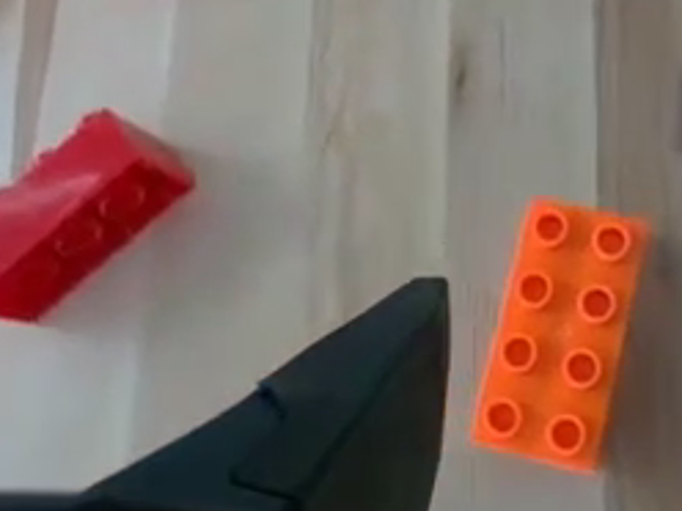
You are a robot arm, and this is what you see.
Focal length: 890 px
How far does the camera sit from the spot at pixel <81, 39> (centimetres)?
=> 30.9 cm, roughly.
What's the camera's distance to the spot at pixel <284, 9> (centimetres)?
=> About 28.6 cm.
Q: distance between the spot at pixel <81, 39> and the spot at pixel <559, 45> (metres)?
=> 0.157 m or so.
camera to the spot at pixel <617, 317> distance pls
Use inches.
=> It's roughly 8.4 in from the lens.
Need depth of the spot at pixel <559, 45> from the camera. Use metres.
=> Somewhere near 0.251 m.
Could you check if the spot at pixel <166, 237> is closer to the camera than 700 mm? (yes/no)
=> Yes
